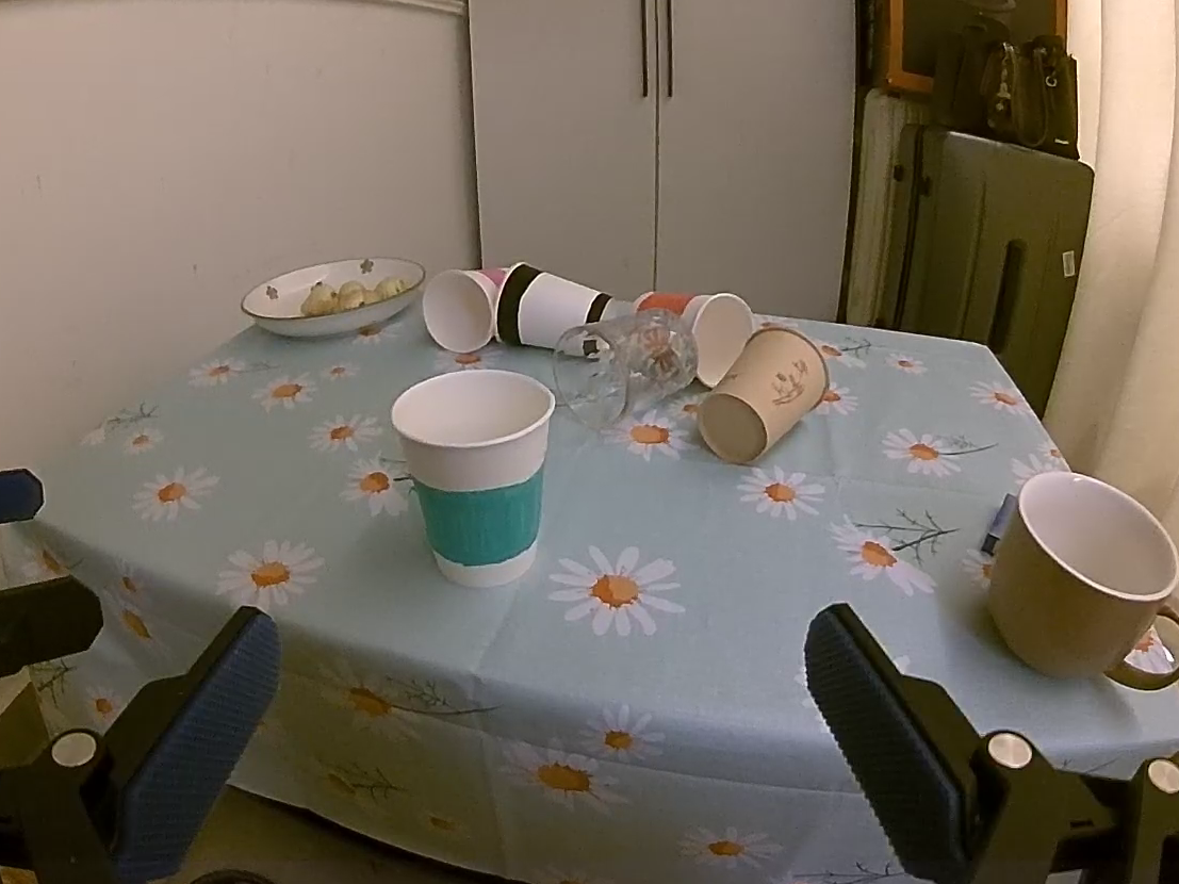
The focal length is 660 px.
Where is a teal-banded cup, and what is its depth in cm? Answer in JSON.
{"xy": [467, 518], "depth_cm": 29.7}
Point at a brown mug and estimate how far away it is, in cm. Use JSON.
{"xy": [1087, 533], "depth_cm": 25.1}
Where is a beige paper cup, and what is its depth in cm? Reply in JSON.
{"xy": [780, 374], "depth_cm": 40.5}
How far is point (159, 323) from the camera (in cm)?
83.8
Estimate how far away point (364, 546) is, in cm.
35.5
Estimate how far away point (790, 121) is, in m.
1.408
